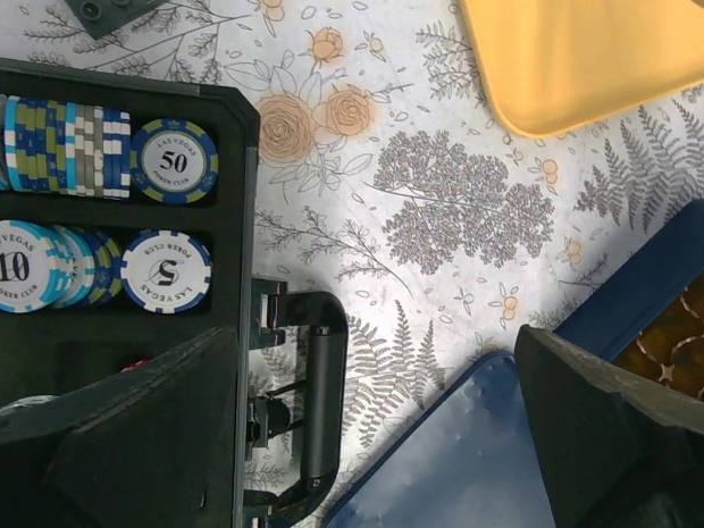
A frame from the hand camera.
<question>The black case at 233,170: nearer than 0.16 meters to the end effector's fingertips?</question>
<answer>yes</answer>
